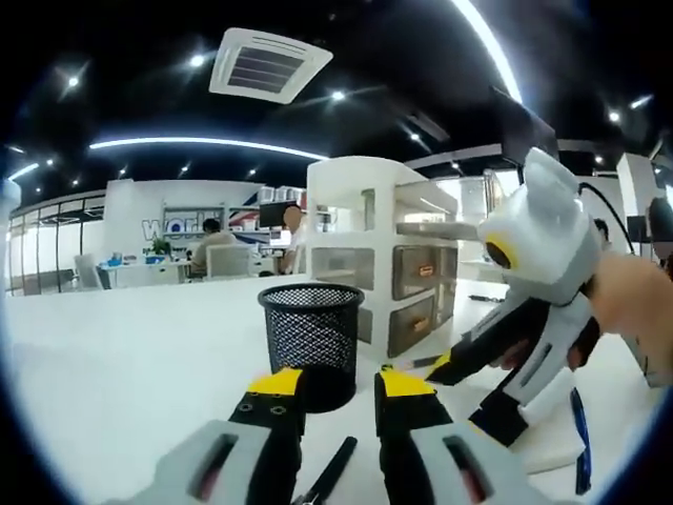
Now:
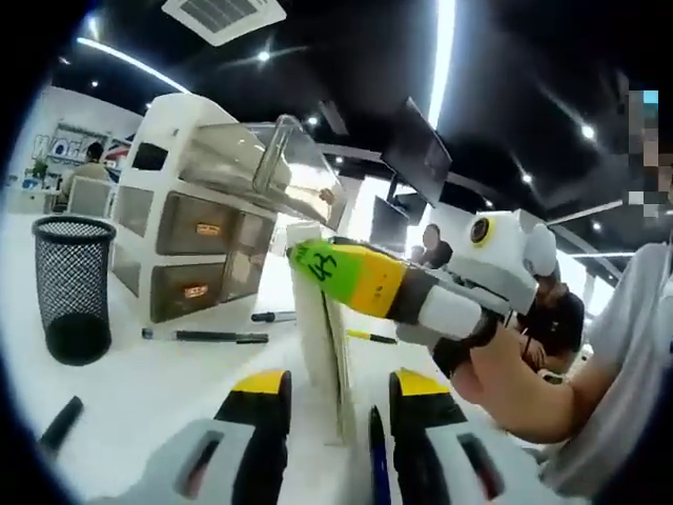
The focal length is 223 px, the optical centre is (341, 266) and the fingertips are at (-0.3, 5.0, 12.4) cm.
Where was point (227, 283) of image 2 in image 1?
[435, 312]
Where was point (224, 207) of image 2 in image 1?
[429, 248]
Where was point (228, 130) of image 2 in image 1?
[422, 185]
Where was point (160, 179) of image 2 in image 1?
[376, 237]
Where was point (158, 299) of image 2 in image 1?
[393, 338]
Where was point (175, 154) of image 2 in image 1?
[385, 213]
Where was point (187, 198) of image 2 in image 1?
[408, 248]
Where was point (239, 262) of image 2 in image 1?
[441, 292]
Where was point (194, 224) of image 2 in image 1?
[417, 269]
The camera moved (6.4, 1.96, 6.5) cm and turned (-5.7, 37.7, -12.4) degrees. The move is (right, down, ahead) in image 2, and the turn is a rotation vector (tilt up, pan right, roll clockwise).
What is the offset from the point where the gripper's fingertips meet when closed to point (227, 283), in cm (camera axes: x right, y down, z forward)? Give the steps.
In image 1: (435, 312)
Lens distortion: too large to triangulate
Estimated depth: about 27.6 cm
Right of the camera: about -15.5 cm
Down from the camera: about 2.3 cm
Offset = (right, down, depth) - fingertips = (-15.5, 2.3, 27.6) - (-0.3, 5.0, 12.4) = (-15.2, -2.7, 15.2) cm
If I closed now, would that point be between the fingertips? no
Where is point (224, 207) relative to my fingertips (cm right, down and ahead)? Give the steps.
In image 1: (429, 248)
Lens distortion: too large to triangulate
Estimated depth: about 22.3 cm
Right of the camera: about -13.3 cm
Down from the camera: about -6.8 cm
Offset = (right, down, depth) - fingertips = (-13.3, -6.8, 22.3) - (-0.3, 5.0, 12.4) = (-13.0, -11.8, 9.9) cm
If I closed now, would that point be between the fingertips? no
